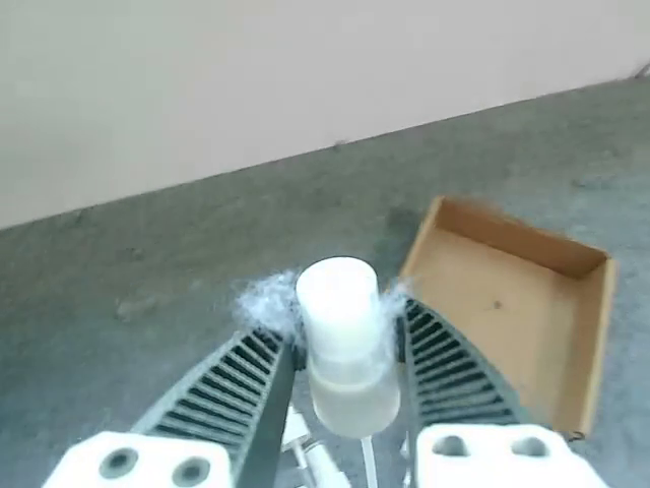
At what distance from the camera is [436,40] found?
1.367ft

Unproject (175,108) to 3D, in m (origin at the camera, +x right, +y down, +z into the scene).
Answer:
(-0.125, -0.112, 0.385)

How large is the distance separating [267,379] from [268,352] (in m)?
0.011

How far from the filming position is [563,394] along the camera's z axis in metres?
0.351

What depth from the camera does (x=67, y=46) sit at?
314 millimetres

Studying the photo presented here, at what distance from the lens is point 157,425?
0.087 meters

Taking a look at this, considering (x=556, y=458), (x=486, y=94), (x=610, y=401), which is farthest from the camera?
(x=486, y=94)

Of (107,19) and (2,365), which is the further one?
(2,365)

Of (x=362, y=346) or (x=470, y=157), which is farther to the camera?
(x=470, y=157)

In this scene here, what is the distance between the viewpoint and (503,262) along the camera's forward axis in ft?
1.374

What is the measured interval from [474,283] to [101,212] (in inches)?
13.87

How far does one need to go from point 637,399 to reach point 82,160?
1.621 feet

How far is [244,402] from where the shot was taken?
0.098 meters

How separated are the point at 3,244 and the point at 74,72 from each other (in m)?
0.186

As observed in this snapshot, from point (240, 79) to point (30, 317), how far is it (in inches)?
10.33

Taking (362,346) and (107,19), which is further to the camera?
(107,19)

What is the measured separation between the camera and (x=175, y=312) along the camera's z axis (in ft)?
1.268

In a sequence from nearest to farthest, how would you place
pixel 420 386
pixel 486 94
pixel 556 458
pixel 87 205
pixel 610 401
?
pixel 556 458 < pixel 420 386 < pixel 610 401 < pixel 87 205 < pixel 486 94

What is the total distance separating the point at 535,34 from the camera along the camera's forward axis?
1.476 ft

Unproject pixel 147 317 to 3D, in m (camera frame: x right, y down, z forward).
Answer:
(-0.148, 0.063, 0.384)

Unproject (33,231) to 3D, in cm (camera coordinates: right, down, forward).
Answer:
(-26.9, -1.0, 42.4)

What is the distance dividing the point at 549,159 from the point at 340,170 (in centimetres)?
22.3

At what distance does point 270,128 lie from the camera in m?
0.438
